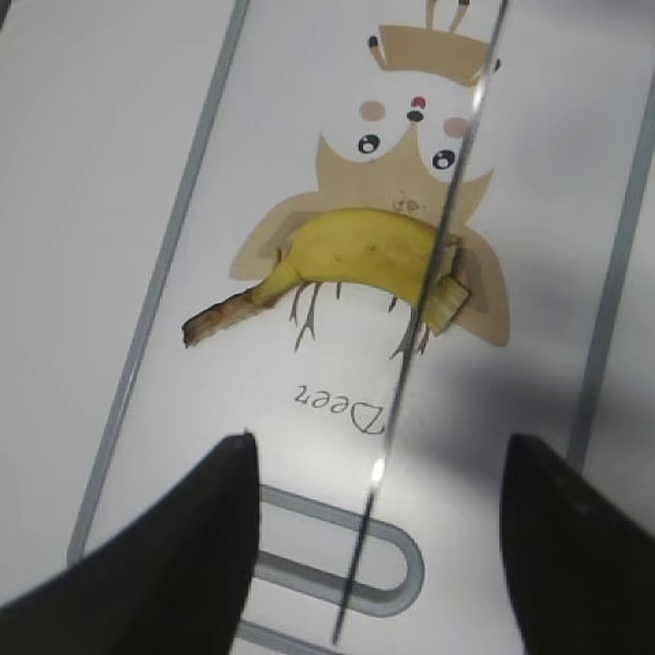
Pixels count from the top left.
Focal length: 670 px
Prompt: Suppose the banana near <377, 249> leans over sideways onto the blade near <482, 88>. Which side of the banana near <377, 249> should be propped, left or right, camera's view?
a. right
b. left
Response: a.

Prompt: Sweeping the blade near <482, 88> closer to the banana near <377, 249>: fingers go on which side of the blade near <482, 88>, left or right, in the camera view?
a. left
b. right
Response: b.

